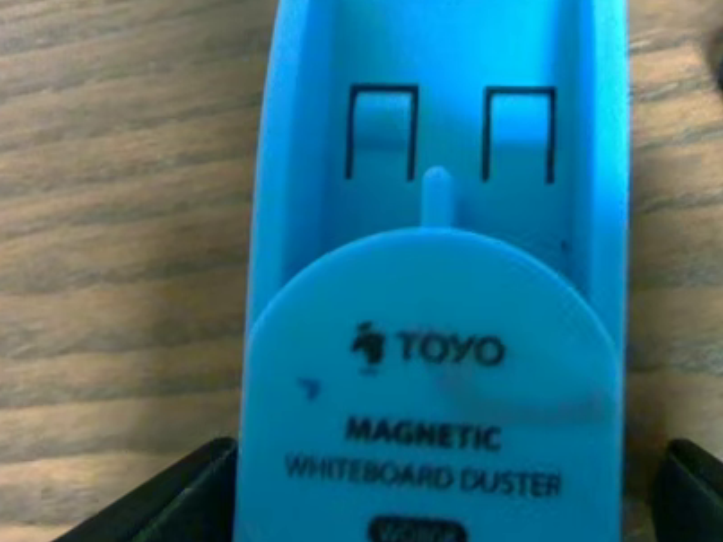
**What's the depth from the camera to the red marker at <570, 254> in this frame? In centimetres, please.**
Not in frame

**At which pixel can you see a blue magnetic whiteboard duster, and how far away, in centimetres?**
<435, 338>, 7.5 cm

